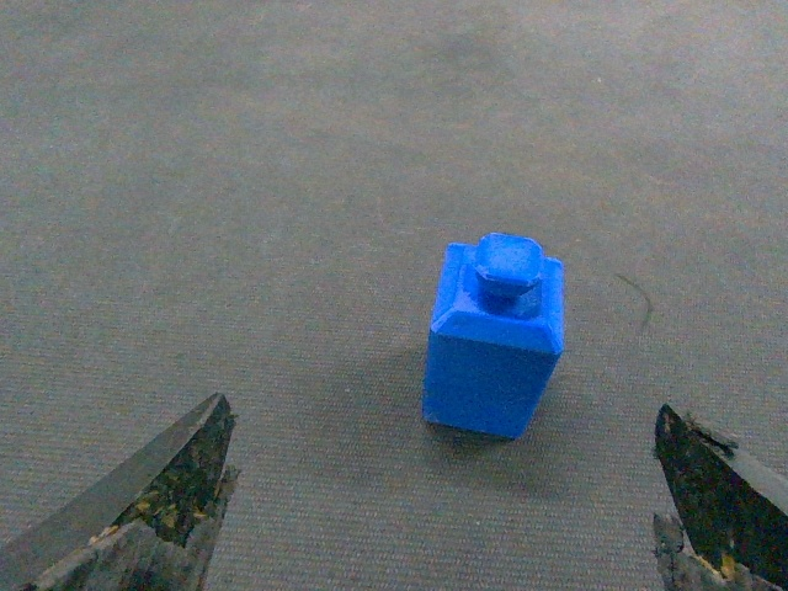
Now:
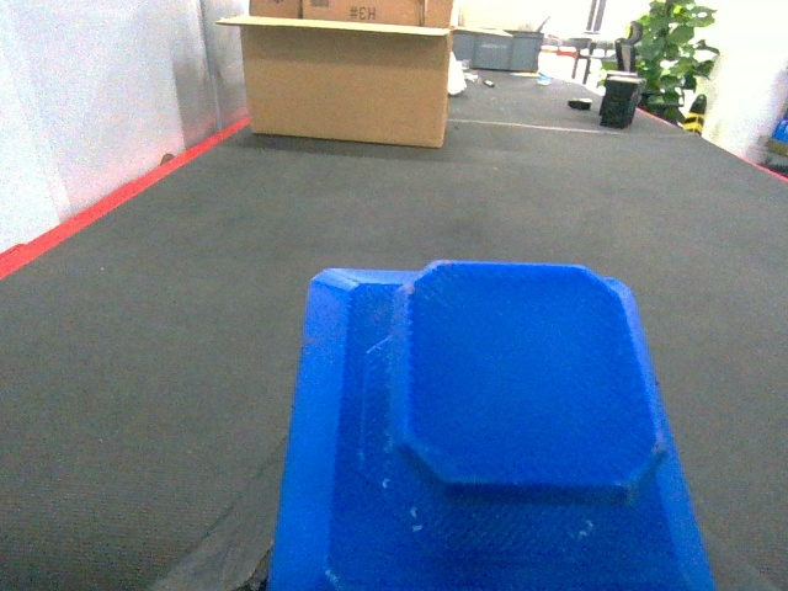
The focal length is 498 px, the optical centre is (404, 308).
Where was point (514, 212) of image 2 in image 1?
[544, 21]
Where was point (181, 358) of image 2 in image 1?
out of view
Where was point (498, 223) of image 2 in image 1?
[519, 38]
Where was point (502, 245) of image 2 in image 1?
[525, 72]
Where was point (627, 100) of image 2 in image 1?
out of view
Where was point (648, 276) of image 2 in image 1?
[751, 119]
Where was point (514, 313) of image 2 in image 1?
moved
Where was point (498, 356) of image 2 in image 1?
moved
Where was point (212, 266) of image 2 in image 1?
[71, 117]
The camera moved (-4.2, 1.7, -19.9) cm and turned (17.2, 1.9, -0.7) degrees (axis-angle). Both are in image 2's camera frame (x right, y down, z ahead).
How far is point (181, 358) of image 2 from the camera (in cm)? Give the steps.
Same point in image 1: out of view, so can't triangulate
Estimated depth ~ 45.4 cm
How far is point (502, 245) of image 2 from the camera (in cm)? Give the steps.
Same point in image 1: (525, 72)
Lens distortion: small
Corrected for the turn = (525, 72) rotated by (-17.2, -1.9, 0.7) degrees = (500, 239)
Shift in y = 239 - 245 = -6 px, too small to triangulate
Estimated depth ~ 71.4 cm
